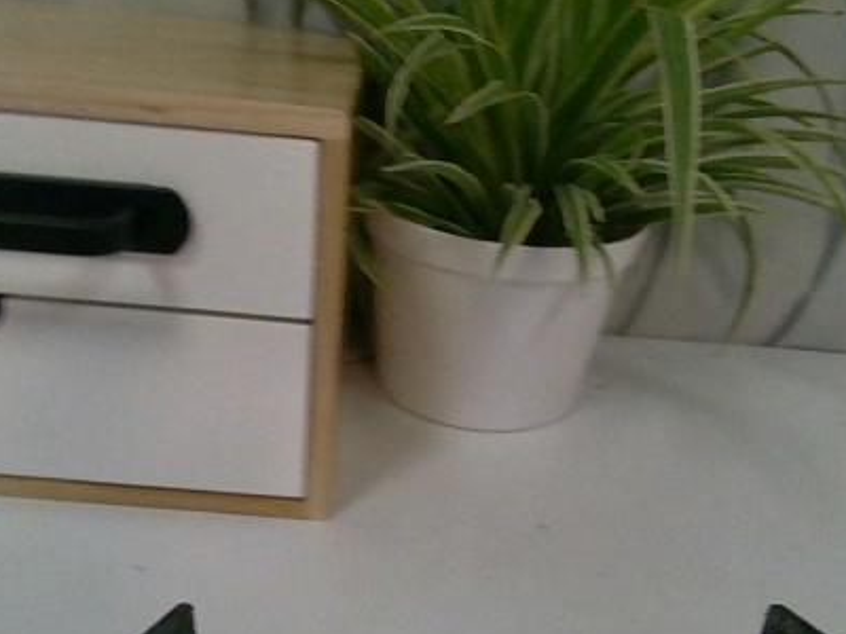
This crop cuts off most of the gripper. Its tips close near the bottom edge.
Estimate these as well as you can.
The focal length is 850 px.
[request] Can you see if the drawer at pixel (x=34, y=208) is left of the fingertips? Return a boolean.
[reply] True
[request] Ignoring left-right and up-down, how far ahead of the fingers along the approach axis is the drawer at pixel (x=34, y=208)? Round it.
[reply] 27cm
